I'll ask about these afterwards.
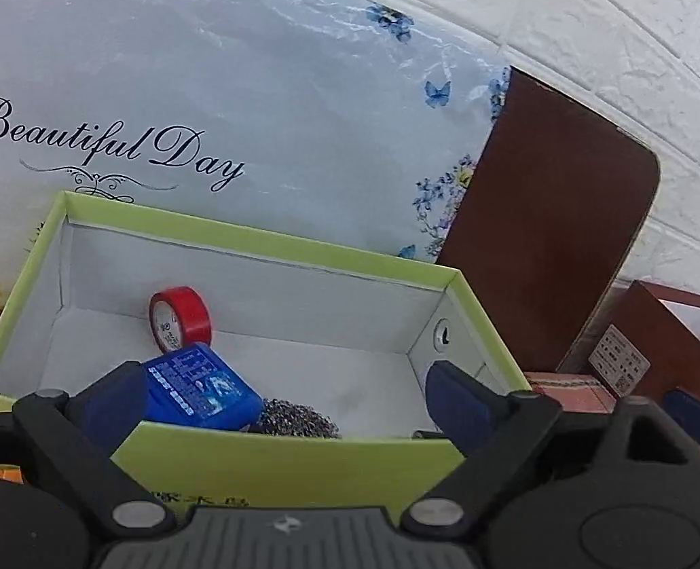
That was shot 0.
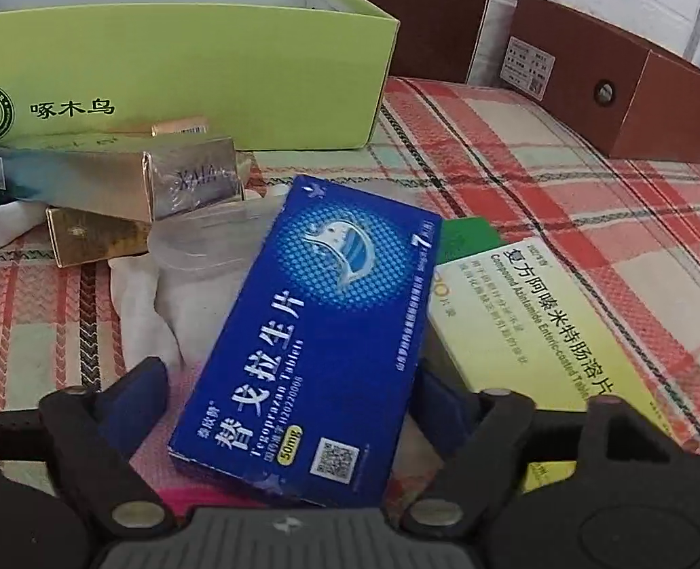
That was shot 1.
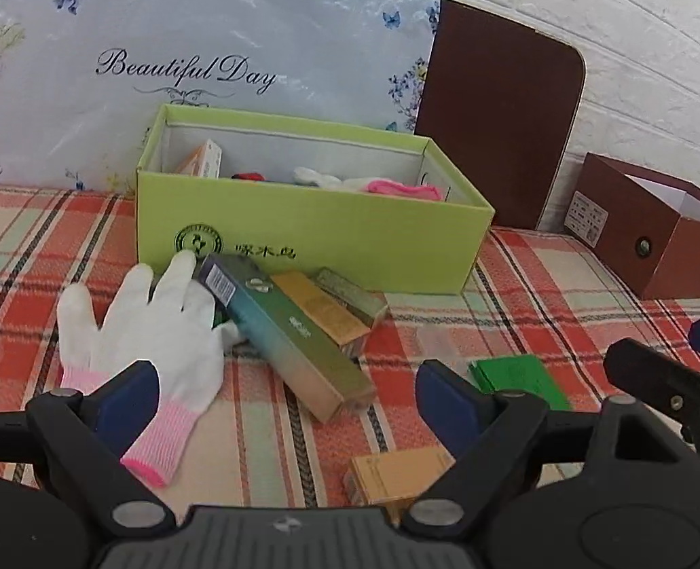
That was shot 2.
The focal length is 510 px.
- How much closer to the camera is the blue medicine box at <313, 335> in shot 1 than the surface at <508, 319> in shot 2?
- 30.0 centimeters.
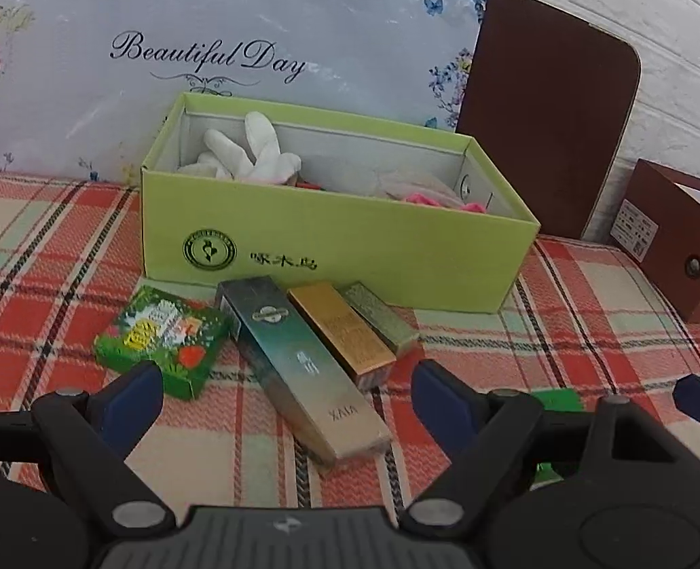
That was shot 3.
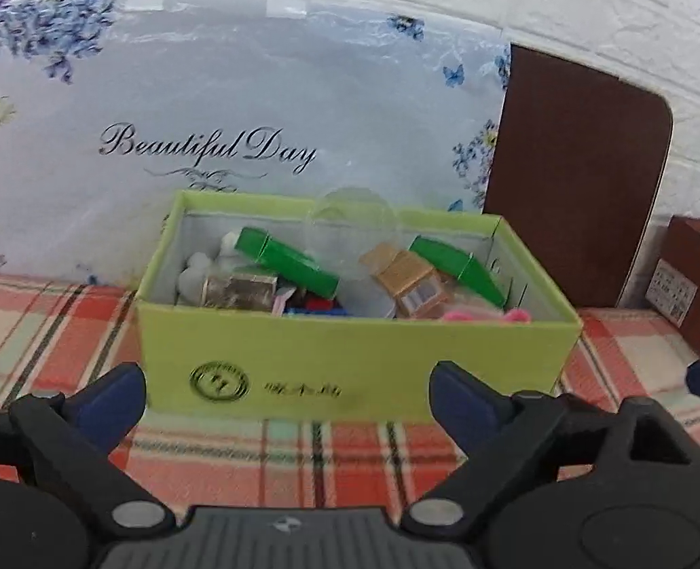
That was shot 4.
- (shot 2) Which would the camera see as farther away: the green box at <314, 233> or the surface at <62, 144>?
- The surface at <62, 144>.
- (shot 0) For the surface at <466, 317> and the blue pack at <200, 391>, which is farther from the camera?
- The surface at <466, 317>.
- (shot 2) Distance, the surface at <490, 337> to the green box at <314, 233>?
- 17.2 centimeters.
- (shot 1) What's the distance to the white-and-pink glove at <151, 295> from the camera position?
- 16.2 centimeters.
